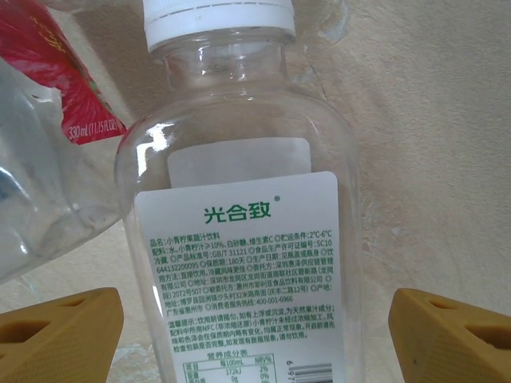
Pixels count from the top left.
(1) From the camera's perspective, if the gripper moves sideways to knock the red-label bottle at pixel (x=64, y=88) aside, is the gripper side closest to the red-label bottle at pixel (x=64, y=88) its right or left?
Solution: left
(2) If the robot shifts sideways to the camera's right, does it go toward or away from the red-label bottle at pixel (x=64, y=88)?
Solution: away from
